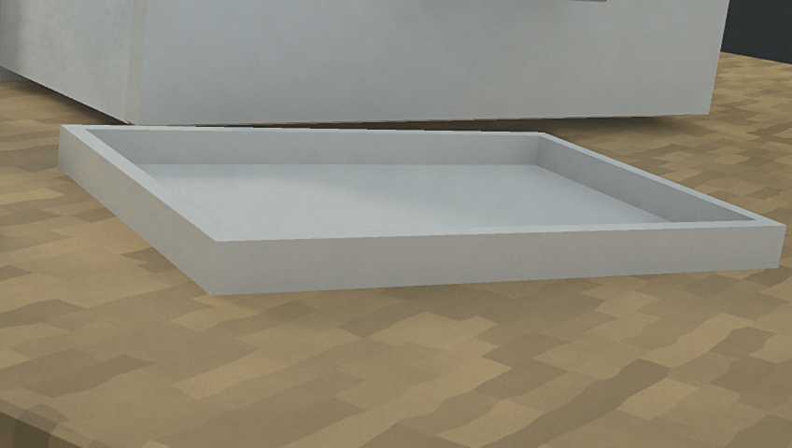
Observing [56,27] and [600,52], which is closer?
[56,27]

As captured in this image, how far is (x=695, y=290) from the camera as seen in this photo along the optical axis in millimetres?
496

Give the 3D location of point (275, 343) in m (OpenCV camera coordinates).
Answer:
(-0.034, 0.034, 0.389)

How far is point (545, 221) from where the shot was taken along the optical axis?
557mm

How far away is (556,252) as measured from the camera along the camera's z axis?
48.5 cm

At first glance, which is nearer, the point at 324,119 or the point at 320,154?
the point at 320,154

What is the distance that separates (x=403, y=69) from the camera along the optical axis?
27.18 inches

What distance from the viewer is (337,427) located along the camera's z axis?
0.338 meters

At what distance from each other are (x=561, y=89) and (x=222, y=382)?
444 millimetres

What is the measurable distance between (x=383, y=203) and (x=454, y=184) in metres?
0.060

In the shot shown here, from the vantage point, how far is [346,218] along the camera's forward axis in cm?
52.2

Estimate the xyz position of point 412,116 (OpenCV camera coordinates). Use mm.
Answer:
(8, -54, 702)

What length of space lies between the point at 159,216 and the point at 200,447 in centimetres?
15.7

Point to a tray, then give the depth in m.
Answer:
(401, 197), 0.567 m

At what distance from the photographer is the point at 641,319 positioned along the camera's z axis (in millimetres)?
454

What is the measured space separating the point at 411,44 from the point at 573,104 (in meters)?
0.126

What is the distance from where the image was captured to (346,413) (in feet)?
1.138

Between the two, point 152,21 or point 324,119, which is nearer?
point 152,21
